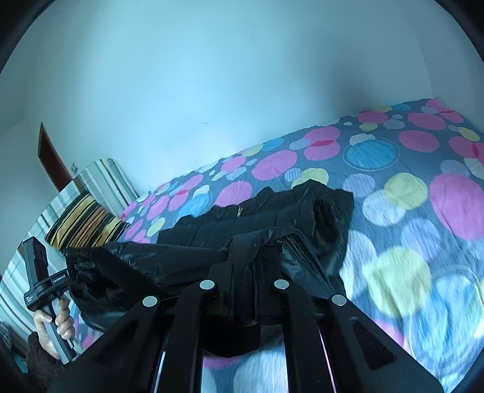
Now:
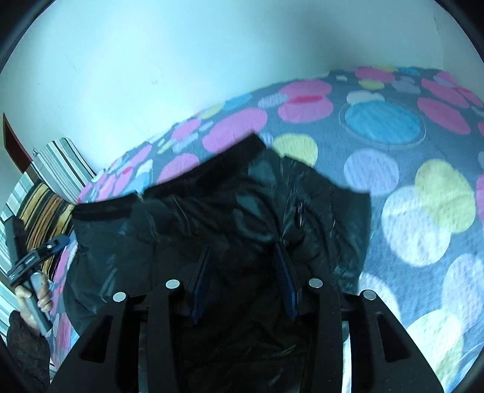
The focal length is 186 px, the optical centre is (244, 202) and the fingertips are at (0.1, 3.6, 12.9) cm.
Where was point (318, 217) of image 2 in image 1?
[327, 205]
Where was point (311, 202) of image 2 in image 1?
[323, 199]
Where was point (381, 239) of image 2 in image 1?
[361, 215]
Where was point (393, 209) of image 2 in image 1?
[369, 202]
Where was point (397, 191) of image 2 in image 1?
[372, 193]
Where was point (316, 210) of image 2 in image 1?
[326, 202]
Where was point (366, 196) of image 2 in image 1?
[351, 194]
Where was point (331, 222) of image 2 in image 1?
[333, 202]
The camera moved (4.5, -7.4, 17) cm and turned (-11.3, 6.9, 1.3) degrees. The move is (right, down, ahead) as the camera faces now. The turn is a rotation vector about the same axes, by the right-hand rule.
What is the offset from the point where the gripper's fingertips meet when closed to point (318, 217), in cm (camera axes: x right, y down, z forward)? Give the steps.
Match in image 1: (327, 205)
Lens distortion: small
Corrected for the turn = (327, 205) rotated by (11.3, -6.9, -1.3) degrees = (302, 167)
Disparity in y = 167 - 217 = -50 px
Pixels from centre = 167 - 202 = -35 px
Depth = (focal length × move down - pixels from centre × move ahead) / disparity = (186 × (-7.4) - (-35) × 17) / (-50) = (-1376.4 - (-595)) / (-50) = -781.4 / (-50) = 15.6 cm
Right of the camera ≈ 6.6 cm
Down from the camera ≈ 1.4 cm
Offset = (right, down, depth) - fingertips = (6.6, 1.4, 15.6) - (0.1, 3.6, 12.9) = (6.5, -2.2, 2.7) cm
Between the fingers? no
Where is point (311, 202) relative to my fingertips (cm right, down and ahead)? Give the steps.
Match in image 1: (323, 199)
Lens distortion: small
Corrected for the turn = (323, 199) rotated by (11.3, -6.9, -1.3) degrees = (299, 161)
Disparity in y = 161 - 202 = -41 px
Pixels from centre = 161 - 202 = -41 px
Depth = (focal length × move down - pixels from centre × move ahead) / disparity = (186 × (-7.4) - (-41) × 17) / (-41) = (-1376.4 - (-697)) / (-41) = -679.4 / (-41) = 16.6 cm
Right of the camera ≈ 6.3 cm
Down from the camera ≈ 0.1 cm
Offset = (right, down, depth) - fingertips = (6.3, 0.1, 16.6) - (0.1, 3.6, 12.9) = (6.2, -3.5, 3.7) cm
Between the fingers? no
